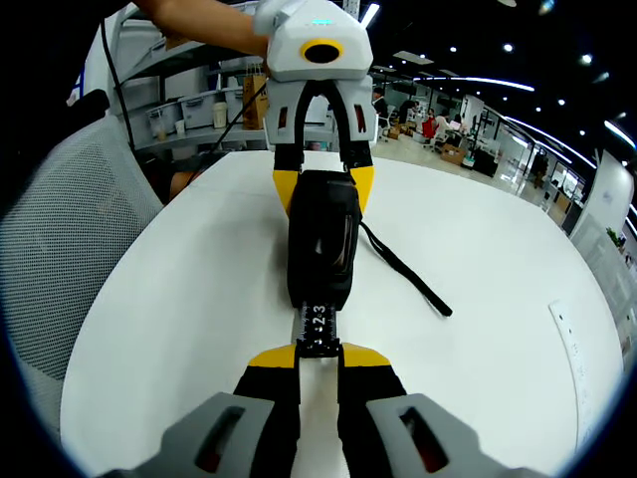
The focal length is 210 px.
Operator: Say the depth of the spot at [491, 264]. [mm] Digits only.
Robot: 223
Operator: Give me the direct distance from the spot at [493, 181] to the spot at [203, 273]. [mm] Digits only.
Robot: 5309
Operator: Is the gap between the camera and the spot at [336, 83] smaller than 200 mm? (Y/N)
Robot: Y
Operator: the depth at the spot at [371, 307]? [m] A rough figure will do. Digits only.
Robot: 0.17
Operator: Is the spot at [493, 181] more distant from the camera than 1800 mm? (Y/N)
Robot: Y
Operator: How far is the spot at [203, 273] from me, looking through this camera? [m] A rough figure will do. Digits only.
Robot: 0.18
